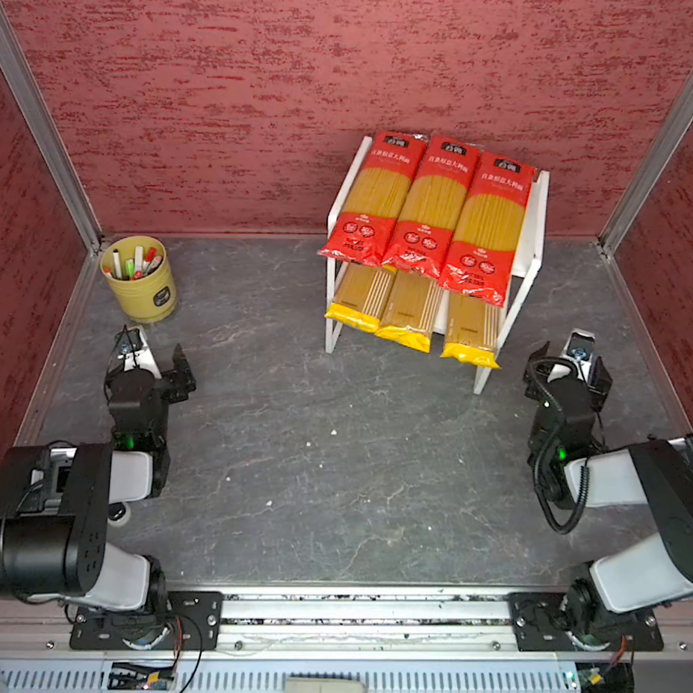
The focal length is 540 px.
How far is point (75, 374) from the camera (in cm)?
101.7
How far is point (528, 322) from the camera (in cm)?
109.4
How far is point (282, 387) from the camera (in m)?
0.994
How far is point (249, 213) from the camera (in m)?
1.223
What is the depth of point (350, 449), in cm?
92.1
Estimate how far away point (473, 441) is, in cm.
93.5
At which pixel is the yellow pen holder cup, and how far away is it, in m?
(140, 277), 0.953 m
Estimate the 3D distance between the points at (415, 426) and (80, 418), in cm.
58.9
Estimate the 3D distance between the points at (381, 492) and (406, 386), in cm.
20.2
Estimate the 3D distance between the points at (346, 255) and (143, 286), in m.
0.420
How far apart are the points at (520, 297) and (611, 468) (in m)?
0.248
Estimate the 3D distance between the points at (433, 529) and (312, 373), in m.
0.339
